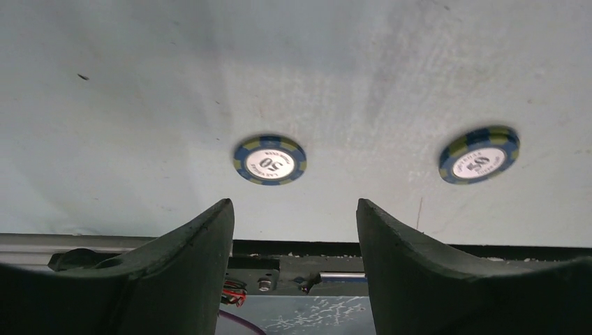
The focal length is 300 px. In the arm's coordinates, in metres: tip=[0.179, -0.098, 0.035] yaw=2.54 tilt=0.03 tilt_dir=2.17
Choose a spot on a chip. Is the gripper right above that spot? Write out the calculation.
Chip: at (270, 157)
Where the gripper would land: (293, 163)
Gap right in the image ~ -0.011 m
Gap up in the image ~ 0.006 m
Image right, in the arm's axes = (cos(yaw), sin(yaw)) = (cos(2.54), sin(2.54)) = (-0.824, 0.566)
Image up, in the arm's axes = (-sin(yaw), cos(yaw)) = (-0.566, -0.824)
Move = gap right * image right + gap up * image up = -0.011 * (-0.824, 0.566) + 0.006 * (-0.566, -0.824) = (0.006, -0.011) m
New position = tip + move = (0.179, -0.098) + (0.006, -0.011) = (0.185, -0.109) m
Length of the move = sqrt(0.006**2 + (-0.011)**2) = 0.013 m
Lined up (within 0.02 m)? 0.013 < 0.02, so yes
